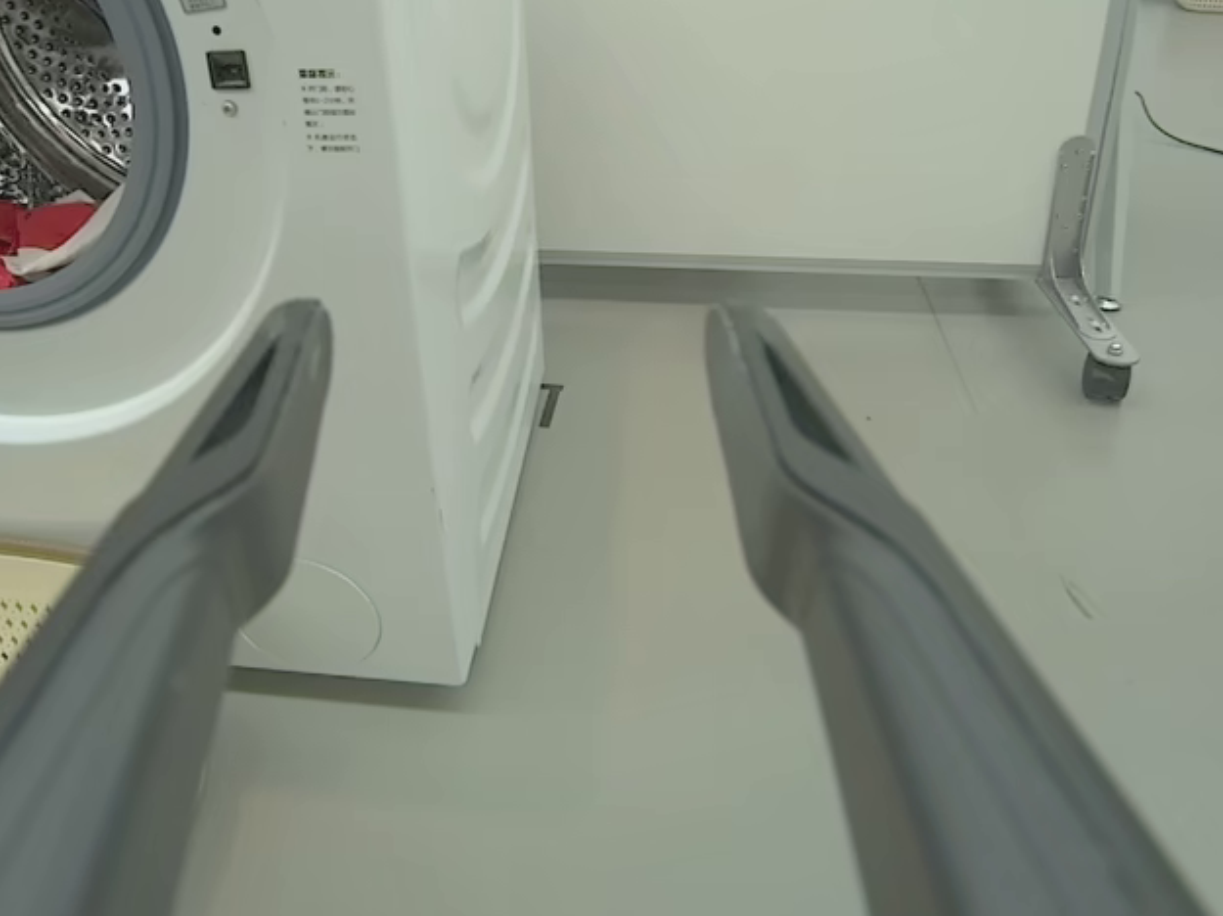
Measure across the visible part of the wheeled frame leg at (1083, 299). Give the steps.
Actual size ≈ 25.7 cm
Edge pixels: (1058, 159), (1102, 402)
Apparent size = sqrt((1102 - 1058)^2 + (402 - 159)^2) = 247 px
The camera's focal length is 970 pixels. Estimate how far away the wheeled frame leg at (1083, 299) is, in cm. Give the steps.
Distance = focal length * actual size / apparent size = 970 * 25.7 / 247 = 100.9 cm
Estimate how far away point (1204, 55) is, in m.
1.96
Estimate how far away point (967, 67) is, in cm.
97.9
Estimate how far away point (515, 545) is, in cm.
83.8
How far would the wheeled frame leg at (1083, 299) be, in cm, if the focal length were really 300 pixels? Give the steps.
Distance = focal length * actual size / apparent size = 300 * 25.7 / 247 = 31.2 cm
